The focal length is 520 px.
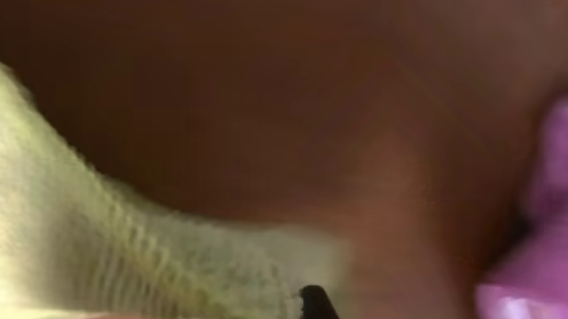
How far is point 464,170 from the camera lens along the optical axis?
0.326 meters

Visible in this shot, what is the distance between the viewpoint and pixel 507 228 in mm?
346

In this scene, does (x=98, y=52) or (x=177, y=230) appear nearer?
(x=98, y=52)

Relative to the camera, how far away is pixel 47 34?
0.224m

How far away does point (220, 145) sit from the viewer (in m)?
0.261

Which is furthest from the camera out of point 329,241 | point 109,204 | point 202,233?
point 329,241

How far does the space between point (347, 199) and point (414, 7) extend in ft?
0.387

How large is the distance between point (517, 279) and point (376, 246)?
0.262ft

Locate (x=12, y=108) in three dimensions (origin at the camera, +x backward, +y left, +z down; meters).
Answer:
(-0.220, 0.116, -0.022)

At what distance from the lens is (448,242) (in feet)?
1.072

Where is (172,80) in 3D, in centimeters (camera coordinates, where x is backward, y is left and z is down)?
(-24.8, 5.3, -3.8)

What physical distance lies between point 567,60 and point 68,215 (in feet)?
1.073

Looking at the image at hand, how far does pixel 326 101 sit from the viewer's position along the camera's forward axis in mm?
282

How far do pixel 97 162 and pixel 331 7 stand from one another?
0.474 ft

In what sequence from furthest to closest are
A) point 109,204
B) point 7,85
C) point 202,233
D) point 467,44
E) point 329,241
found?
1. point 467,44
2. point 329,241
3. point 202,233
4. point 109,204
5. point 7,85

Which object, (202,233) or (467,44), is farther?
(467,44)

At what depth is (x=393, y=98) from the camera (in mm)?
299

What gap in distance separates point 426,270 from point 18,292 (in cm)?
22.4

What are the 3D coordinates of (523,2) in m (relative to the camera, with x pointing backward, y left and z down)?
(-0.331, -0.155, -0.102)

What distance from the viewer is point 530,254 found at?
0.295 metres

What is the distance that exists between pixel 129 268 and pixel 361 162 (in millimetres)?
136

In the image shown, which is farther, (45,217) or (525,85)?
(525,85)

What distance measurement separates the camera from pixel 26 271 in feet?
0.741
